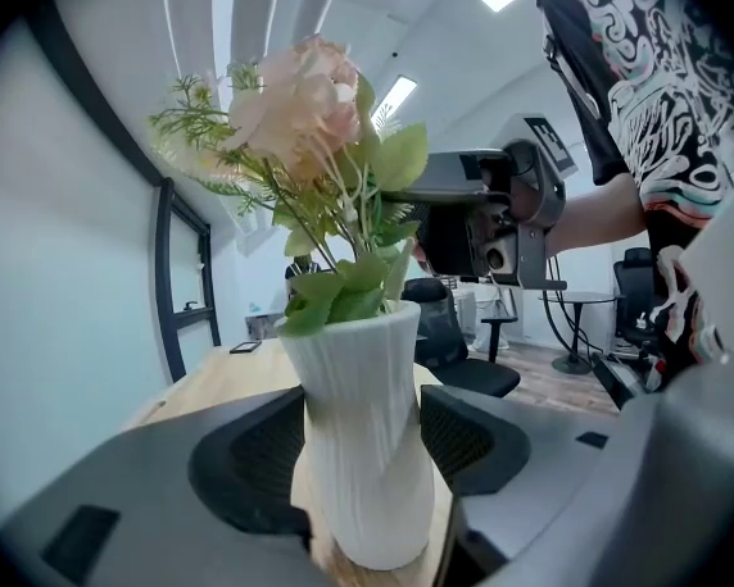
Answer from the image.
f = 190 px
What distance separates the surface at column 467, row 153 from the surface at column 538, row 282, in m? It's about 0.11 meters.
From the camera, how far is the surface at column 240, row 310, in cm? About 179 centimeters from the camera.
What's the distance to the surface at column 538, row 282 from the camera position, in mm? Close to 123 millimeters.
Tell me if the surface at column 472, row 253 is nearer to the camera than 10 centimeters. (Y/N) N.
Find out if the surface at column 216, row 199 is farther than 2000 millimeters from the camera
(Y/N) N.
